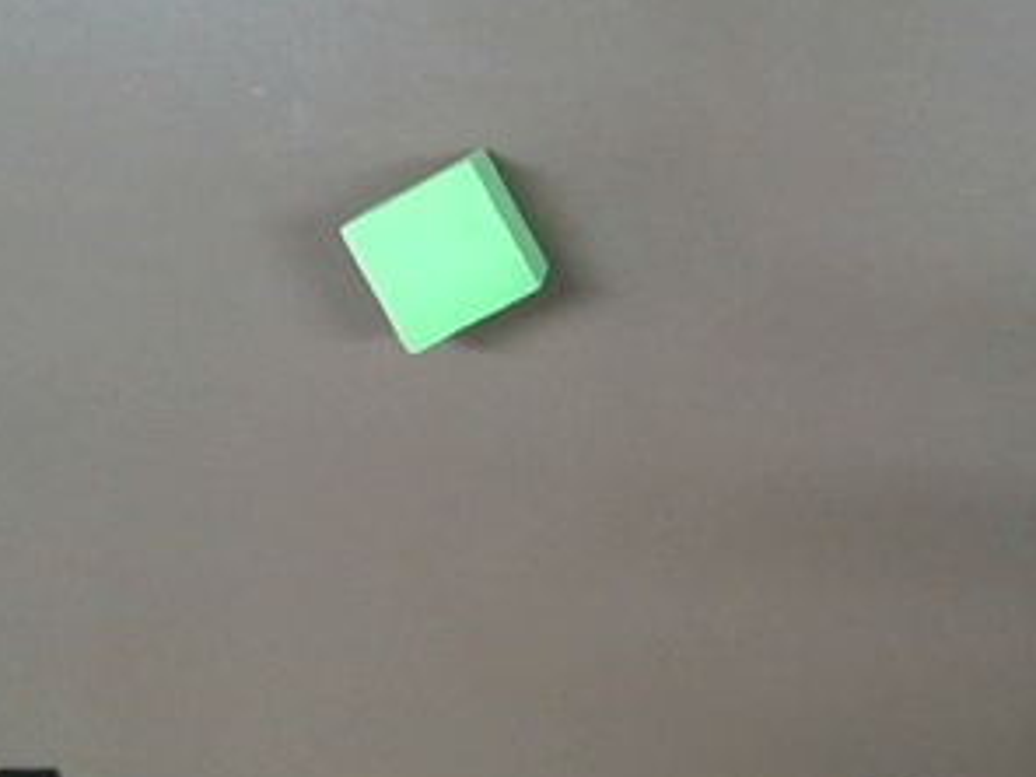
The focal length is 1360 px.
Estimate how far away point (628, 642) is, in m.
0.630
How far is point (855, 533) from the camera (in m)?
0.615
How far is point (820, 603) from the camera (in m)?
0.622
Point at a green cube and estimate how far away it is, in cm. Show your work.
Pixel: (449, 253)
Edges: (376, 292), (520, 212)
Apparent span = √((520 - 376)² + (292 - 212)²) = 165 px
Actual span ≈ 6.6 cm
Distance from the camera = focal length × actual span / apparent span = 1360 × 6.6 / 165 = 54.4 cm
